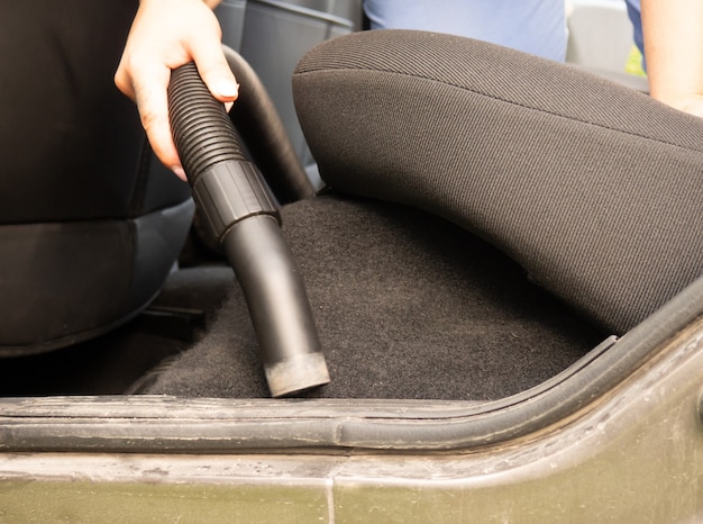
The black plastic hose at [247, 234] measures 6 cm across.
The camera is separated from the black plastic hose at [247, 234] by 105 cm.
